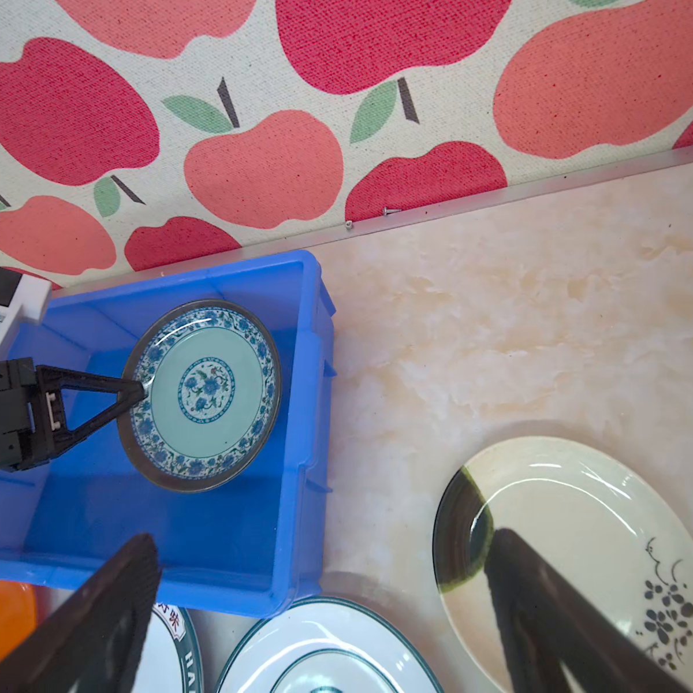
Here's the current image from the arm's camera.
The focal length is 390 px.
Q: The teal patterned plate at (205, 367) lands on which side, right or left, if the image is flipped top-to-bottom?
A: left
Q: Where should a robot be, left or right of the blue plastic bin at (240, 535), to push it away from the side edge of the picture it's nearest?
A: left
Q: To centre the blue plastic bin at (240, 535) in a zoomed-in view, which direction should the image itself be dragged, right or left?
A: right
